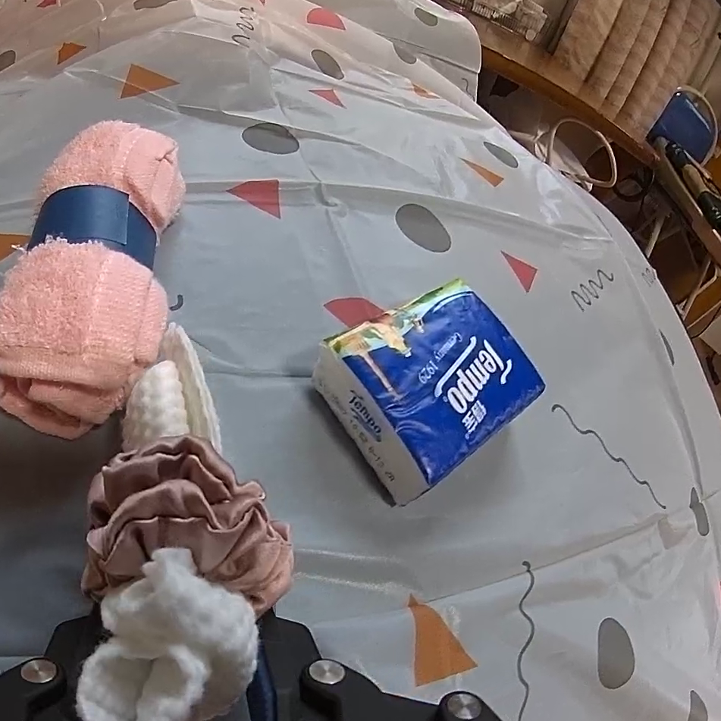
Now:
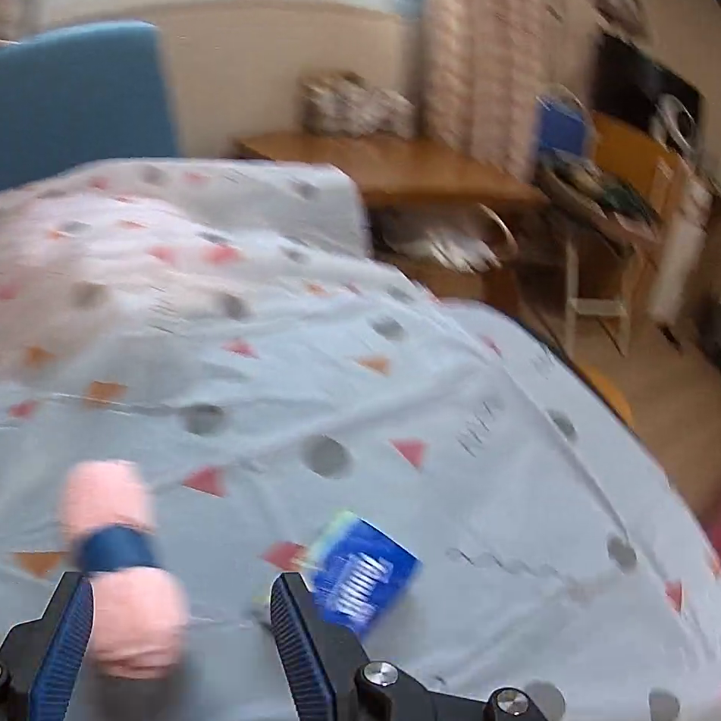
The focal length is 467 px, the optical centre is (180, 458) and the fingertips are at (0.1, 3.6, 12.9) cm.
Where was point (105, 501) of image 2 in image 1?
[111, 158]
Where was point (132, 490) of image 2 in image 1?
[154, 160]
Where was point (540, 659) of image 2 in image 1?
[616, 593]
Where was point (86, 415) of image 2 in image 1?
[112, 100]
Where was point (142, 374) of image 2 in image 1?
[199, 77]
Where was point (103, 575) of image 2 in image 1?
[49, 241]
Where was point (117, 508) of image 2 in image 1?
[125, 171]
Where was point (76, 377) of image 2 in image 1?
[113, 62]
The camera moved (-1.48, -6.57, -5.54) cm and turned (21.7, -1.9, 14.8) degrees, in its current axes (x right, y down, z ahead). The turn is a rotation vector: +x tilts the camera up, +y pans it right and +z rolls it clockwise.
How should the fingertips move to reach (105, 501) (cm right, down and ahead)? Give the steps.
Match in image 1: (111, 158)
Lens distortion: too large to triangulate
Depth ≈ 25.4 cm
Right of the camera = (x - centre x) * depth / focal length = (105 - 180) * 25.4 / 467 = -4.1 cm
Down from the camera = (y - centre y) * depth / focal length = (501 - 458) * 25.4 / 467 = 2.3 cm
Offset = (right, down, depth) - fingertips = (-4.1, 2.3, 25.4) - (0.1, 3.6, 12.9) = (-4.2, -1.3, 12.5) cm
Between the fingers? no
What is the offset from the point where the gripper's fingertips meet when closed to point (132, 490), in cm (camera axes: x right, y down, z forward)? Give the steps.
Match in image 1: (154, 160)
Lens distortion: too large to triangulate
Depth ≈ 25.9 cm
Right of the camera = (x - centre x) * depth / focal length = (132 - 180) * 25.9 / 467 = -2.7 cm
Down from the camera = (y - centre y) * depth / focal length = (490 - 458) * 25.9 / 467 = 1.8 cm
Offset = (right, down, depth) - fingertips = (-2.7, 1.8, 25.9) - (0.1, 3.6, 12.9) = (-2.8, -1.8, 13.0) cm
Between the fingers? no
